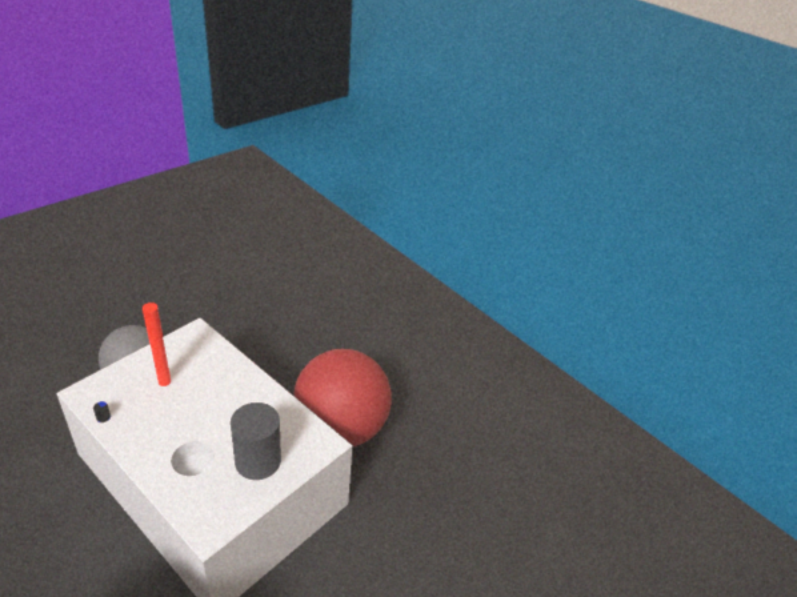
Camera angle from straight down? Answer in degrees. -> 51°
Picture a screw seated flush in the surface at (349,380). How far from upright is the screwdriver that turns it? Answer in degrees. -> 23°
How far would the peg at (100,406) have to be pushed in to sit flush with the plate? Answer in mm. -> 8 millimeters
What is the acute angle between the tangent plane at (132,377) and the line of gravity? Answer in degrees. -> 90°
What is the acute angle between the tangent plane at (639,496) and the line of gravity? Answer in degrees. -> 90°
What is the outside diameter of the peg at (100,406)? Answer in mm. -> 7 millimeters
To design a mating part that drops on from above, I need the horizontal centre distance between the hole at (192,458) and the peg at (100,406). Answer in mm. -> 54 millimeters
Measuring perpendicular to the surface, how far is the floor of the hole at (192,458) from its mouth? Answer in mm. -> 11 millimeters
